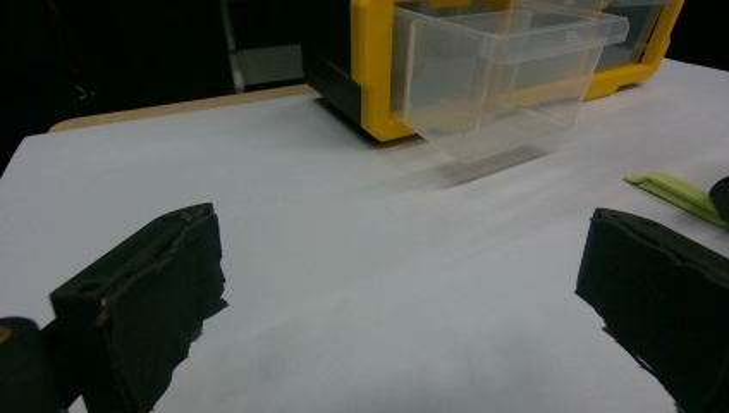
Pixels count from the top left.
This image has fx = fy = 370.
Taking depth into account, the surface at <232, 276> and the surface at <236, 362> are 51 millimetres apart.
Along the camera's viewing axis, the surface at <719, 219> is 230 millimetres out.
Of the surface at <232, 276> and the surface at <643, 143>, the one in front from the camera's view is the surface at <232, 276>.
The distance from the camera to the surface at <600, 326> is 169 millimetres.
